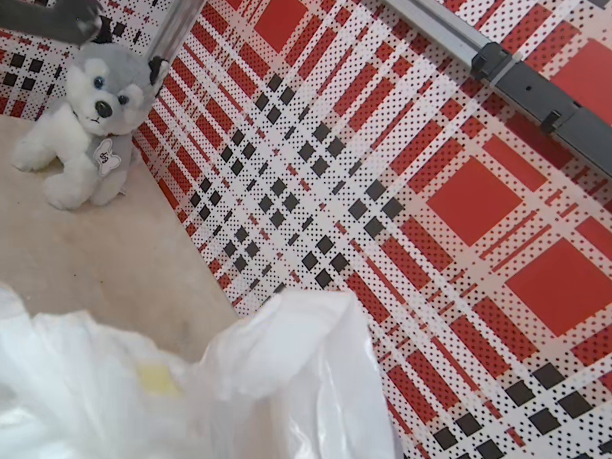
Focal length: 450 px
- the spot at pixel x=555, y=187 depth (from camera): 53.7 centimetres
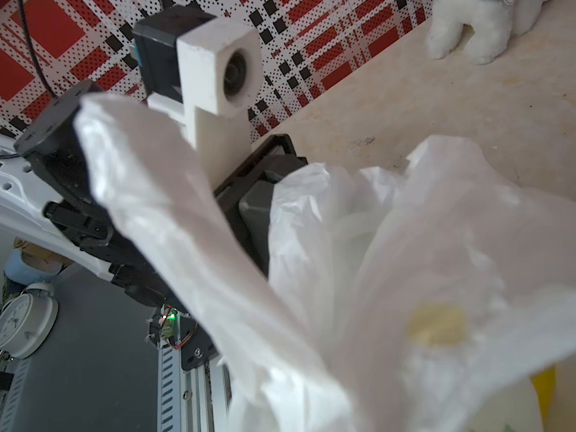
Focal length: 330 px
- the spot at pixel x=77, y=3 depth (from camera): 51.1 centimetres
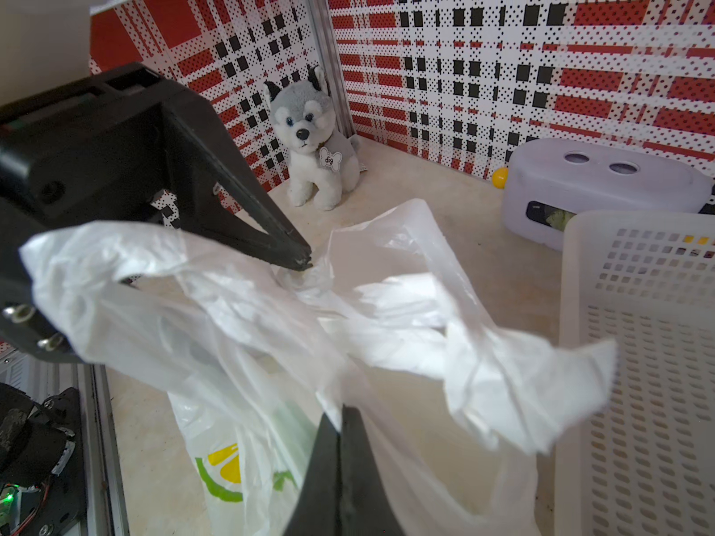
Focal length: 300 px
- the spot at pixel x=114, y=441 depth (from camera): 40.3 centimetres
